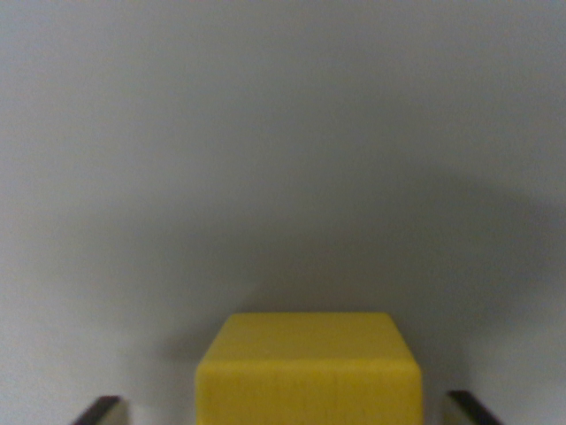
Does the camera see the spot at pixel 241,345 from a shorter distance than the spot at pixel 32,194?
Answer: yep
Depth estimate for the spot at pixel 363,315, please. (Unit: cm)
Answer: about 14.0 centimetres
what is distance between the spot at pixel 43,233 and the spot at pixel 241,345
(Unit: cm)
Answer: about 7.1 centimetres
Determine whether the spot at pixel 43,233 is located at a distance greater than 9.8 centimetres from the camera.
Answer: yep
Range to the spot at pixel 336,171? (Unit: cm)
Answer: about 14.5 centimetres
